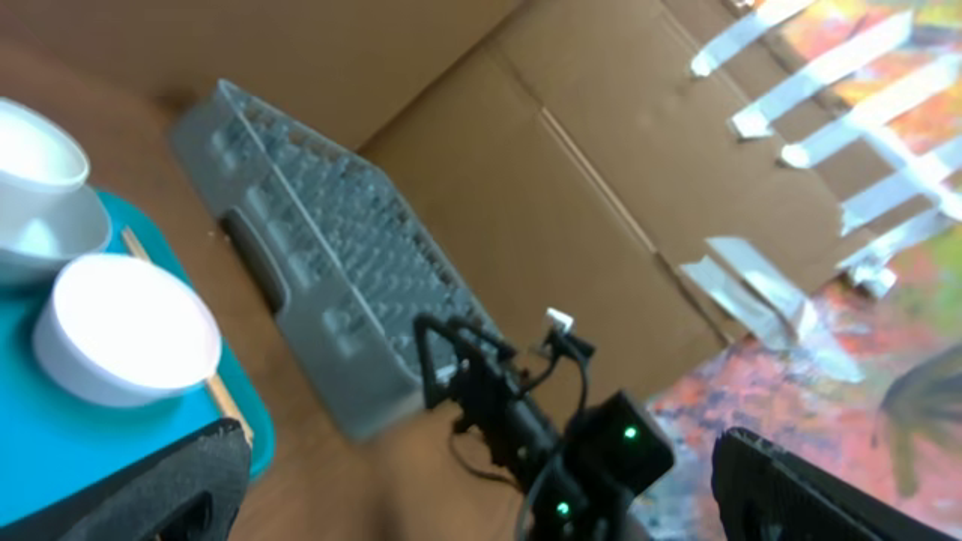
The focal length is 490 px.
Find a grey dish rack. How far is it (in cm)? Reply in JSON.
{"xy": [372, 263], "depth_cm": 75.8}
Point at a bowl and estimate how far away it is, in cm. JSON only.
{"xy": [125, 332], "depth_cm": 33.7}
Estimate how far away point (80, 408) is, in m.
0.322
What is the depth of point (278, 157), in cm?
75.7
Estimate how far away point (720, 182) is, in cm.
90.7
